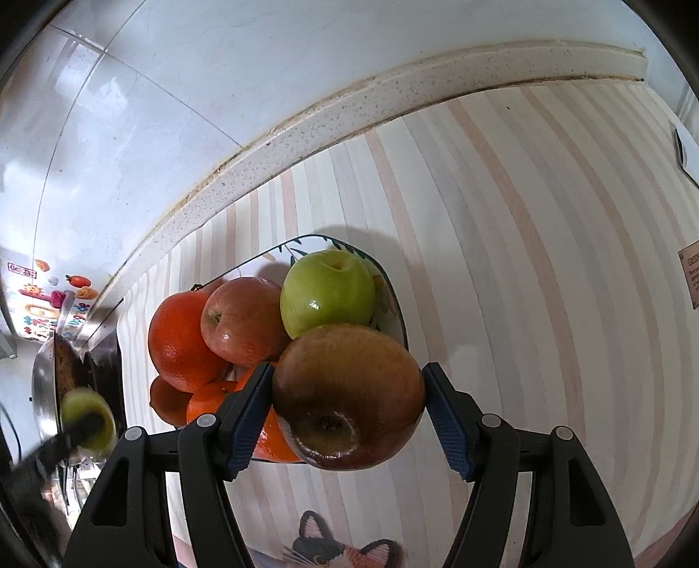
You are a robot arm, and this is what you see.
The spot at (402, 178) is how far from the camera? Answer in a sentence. The camera sees the spot at (402, 178) at a depth of 195 mm.
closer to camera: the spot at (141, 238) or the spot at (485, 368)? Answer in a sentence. The spot at (141, 238) and the spot at (485, 368) differ in depth, and the closer of them is the spot at (485, 368).
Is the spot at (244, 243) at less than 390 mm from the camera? Yes
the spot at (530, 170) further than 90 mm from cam Yes
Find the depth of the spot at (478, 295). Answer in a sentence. In this image, the depth of the spot at (478, 295) is roughly 157 mm.
